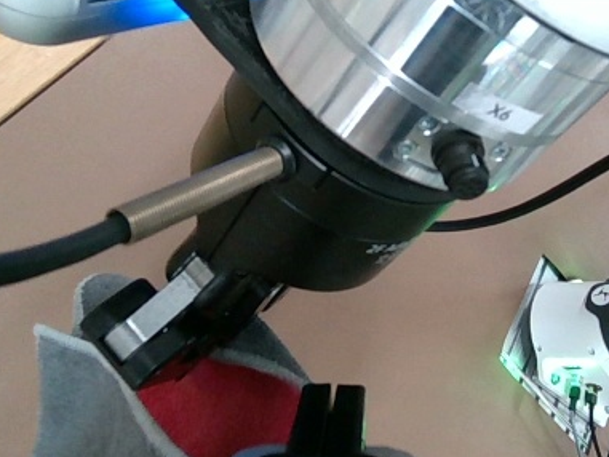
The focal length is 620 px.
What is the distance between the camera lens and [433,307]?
2.609ft

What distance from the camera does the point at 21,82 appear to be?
0.571 metres

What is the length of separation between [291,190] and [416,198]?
0.036 meters

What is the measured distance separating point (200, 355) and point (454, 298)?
62.3 centimetres

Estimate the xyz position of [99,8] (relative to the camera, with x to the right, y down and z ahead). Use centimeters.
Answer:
(-5.5, -6.0, 17.0)

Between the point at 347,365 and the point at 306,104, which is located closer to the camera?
the point at 306,104

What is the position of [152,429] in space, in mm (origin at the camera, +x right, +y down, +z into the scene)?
(-49, 66, 215)

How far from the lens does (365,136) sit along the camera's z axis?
15.7cm

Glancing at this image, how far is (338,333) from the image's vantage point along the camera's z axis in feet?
2.326

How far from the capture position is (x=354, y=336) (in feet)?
2.358

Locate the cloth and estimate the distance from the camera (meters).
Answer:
[199,411], 0.249 meters

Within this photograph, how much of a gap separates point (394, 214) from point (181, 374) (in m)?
0.114

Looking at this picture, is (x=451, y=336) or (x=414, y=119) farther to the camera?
(x=451, y=336)

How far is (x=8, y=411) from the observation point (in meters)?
0.525

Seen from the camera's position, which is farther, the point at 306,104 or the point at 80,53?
the point at 80,53

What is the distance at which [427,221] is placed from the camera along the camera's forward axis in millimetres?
195

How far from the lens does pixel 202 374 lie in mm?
255

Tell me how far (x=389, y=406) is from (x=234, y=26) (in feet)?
2.069
